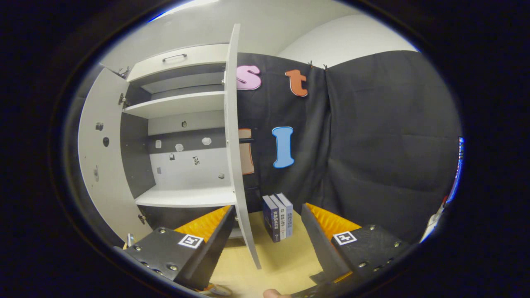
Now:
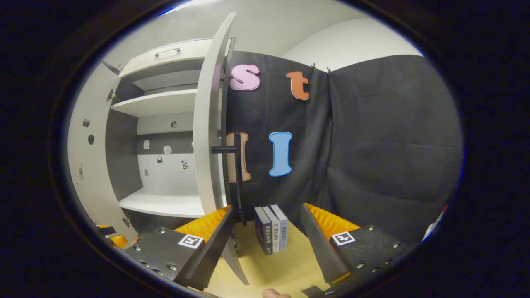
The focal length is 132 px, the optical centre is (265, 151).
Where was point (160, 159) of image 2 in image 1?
[172, 157]
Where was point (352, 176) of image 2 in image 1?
[351, 166]
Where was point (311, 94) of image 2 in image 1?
[309, 90]
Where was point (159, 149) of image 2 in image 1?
[171, 148]
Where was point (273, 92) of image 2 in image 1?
[274, 91]
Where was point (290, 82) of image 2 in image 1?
[289, 81]
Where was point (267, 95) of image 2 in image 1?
[268, 93]
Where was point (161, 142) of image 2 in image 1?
[173, 140]
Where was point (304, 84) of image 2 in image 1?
[303, 81]
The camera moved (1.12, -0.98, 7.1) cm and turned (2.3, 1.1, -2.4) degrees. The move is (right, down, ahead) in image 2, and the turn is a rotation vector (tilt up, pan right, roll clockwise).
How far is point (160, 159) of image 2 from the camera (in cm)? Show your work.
Match in image 1: (172, 157)
Lens distortion: too large to triangulate
Depth: about 50.8 cm
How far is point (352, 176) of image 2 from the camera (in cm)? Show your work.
Match in image 1: (351, 166)
Lens distortion: too large to triangulate
Depth: about 69.3 cm
